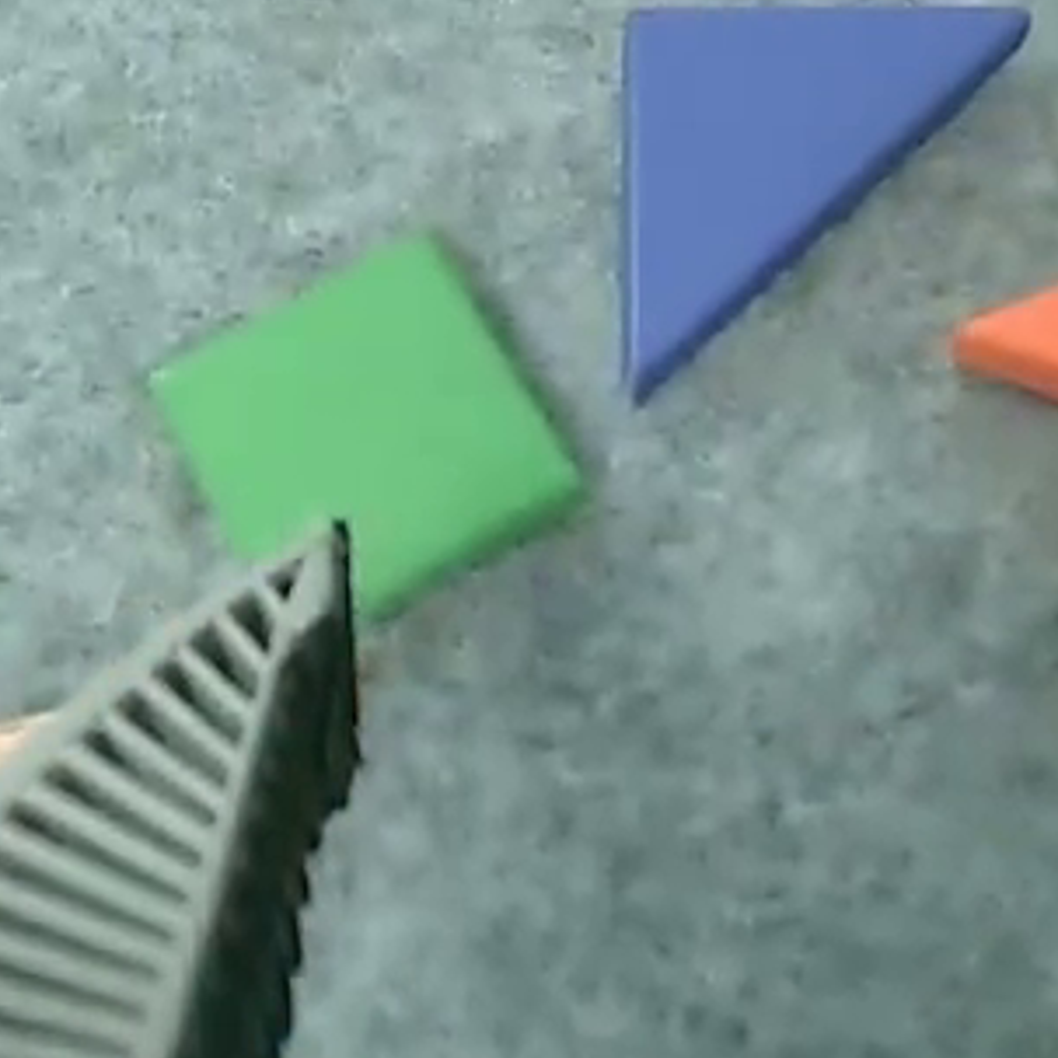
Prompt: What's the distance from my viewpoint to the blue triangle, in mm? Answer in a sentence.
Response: The camera is 167mm from the blue triangle.

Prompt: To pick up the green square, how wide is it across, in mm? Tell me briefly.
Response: Something like 34mm.

